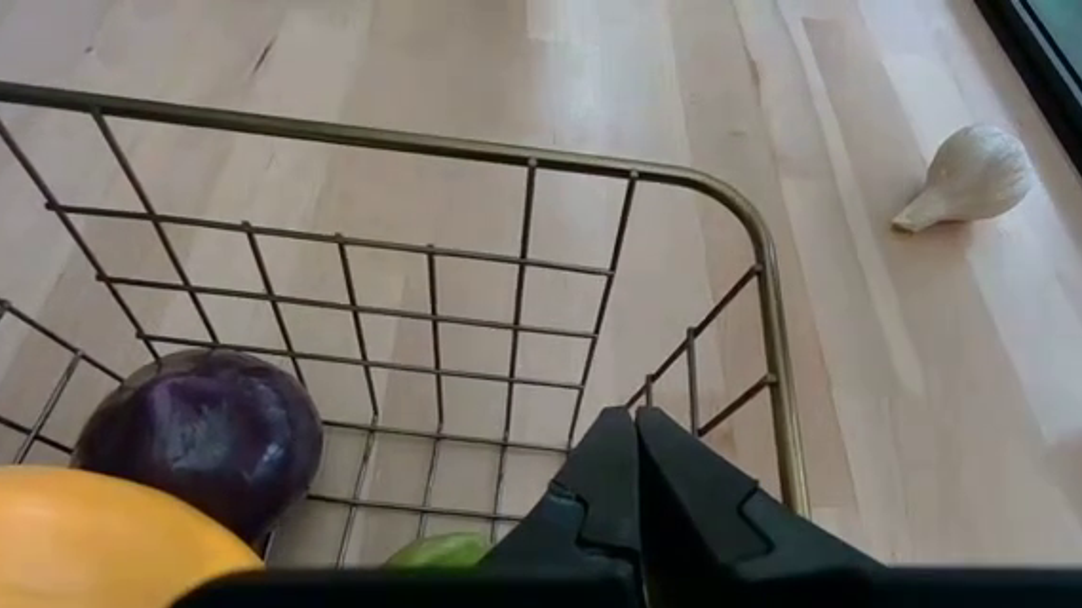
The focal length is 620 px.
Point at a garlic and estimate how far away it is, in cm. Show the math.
Location: (980, 171)
Opposite edges: (951, 135), (967, 219)
Apparent span = √((967 - 951)² + (219 - 135)²) = 86 px
Actual span ≈ 4.4 cm
Depth = focal length · actual span / apparent span = 620 · 4.4 / 86 = 31.7 cm
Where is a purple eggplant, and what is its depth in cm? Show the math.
Location: (202, 430)
Opposite edges: (115, 389), (313, 476)
Apparent span = √((313 - 115)² + (476 - 389)²) = 216 px
Actual span ≈ 6.2 cm
Depth = focal length · actual span / apparent span = 620 · 6.2 / 216 = 17.8 cm
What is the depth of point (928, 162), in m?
0.361
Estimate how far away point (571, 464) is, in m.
0.081
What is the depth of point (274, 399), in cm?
18.7
